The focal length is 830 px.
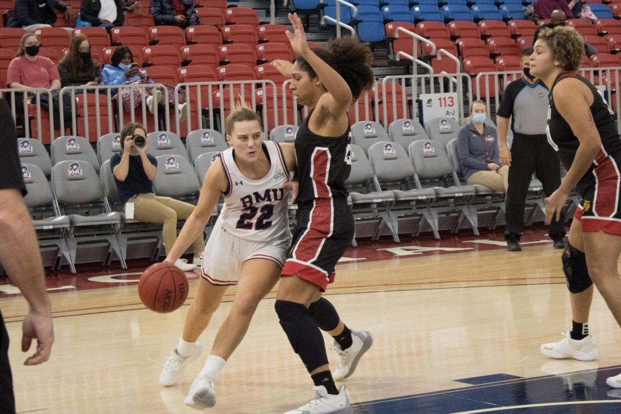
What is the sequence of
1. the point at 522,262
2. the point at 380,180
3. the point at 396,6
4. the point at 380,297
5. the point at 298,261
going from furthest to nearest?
the point at 396,6
the point at 380,180
the point at 522,262
the point at 380,297
the point at 298,261

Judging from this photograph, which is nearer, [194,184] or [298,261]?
[298,261]

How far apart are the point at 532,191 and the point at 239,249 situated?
269 inches

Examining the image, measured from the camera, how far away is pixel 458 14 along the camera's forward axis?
605 inches

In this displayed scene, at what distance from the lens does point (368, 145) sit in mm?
9922

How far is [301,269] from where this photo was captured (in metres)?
3.59

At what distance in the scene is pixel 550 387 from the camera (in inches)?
151

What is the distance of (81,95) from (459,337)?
20.4ft

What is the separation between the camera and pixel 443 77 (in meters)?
12.1

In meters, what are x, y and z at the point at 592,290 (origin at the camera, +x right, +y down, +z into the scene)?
(1.45, 0.43, 4.25)

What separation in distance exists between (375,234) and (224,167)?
5.83m

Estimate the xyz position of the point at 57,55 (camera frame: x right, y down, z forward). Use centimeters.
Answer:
(-340, -203, 1113)

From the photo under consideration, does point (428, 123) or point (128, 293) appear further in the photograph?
point (428, 123)

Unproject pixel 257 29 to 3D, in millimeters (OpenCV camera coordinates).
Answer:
(-843, -2814, 13180)

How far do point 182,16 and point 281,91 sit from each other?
321 cm

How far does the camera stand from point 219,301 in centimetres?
420

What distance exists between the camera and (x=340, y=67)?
3746 millimetres

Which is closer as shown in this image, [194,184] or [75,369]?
[75,369]

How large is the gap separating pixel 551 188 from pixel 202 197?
536 cm

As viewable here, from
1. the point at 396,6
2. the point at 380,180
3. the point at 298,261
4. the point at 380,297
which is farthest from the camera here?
the point at 396,6

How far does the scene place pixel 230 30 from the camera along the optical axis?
12.7m

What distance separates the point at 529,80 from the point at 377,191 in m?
2.22

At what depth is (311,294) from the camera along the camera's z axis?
11.9 ft
